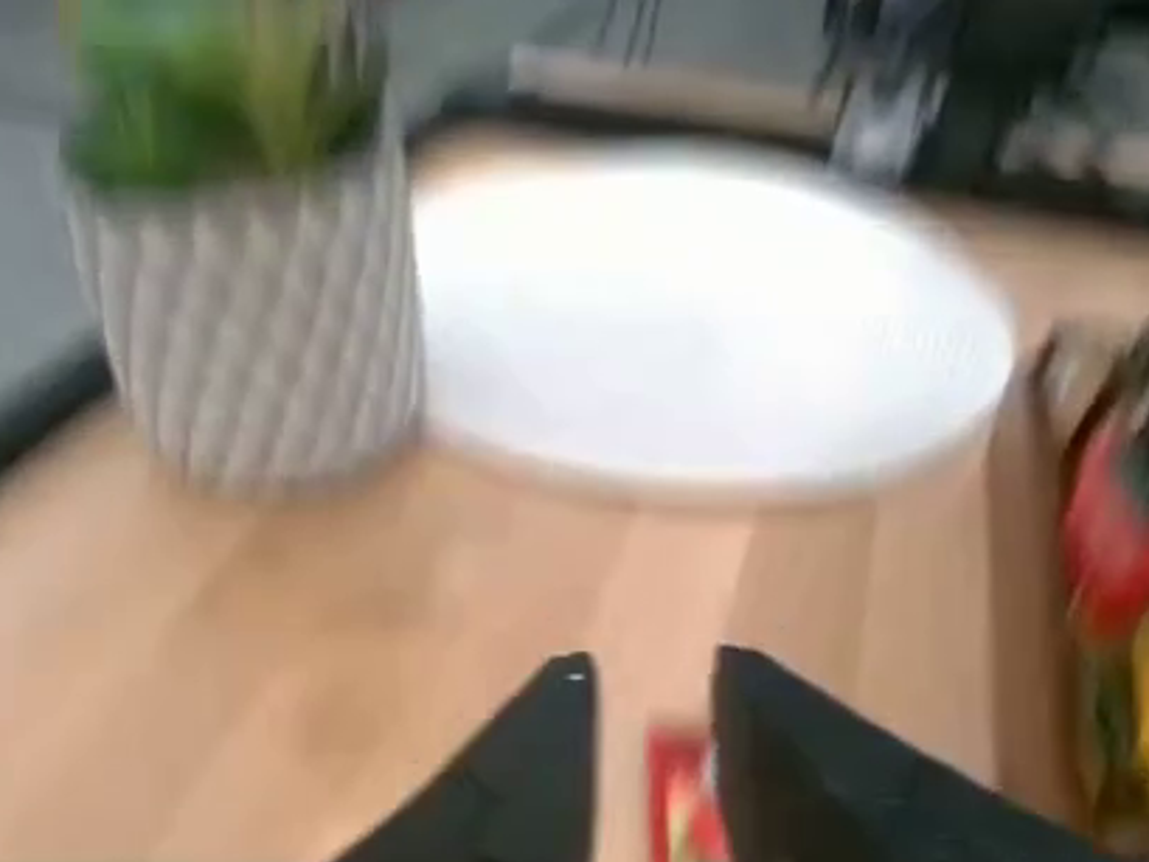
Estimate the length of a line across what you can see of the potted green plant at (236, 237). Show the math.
True span: about 11.6 cm
Endpoints: (77, 252), (407, 222)
Span in pixels = sqrt((407 - 77)^2 + (252 - 222)^2) = 331 px
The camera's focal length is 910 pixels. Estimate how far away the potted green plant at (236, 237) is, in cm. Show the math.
Depth = focal length * true span / span in pixels = 910 * 11.6 / 331 = 31.9 cm
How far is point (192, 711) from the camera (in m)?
0.301
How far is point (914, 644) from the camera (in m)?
0.330
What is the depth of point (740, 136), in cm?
70.0
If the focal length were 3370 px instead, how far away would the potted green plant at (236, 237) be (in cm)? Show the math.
Depth = focal length * true span / span in pixels = 3370 * 11.6 / 331 = 118.1 cm
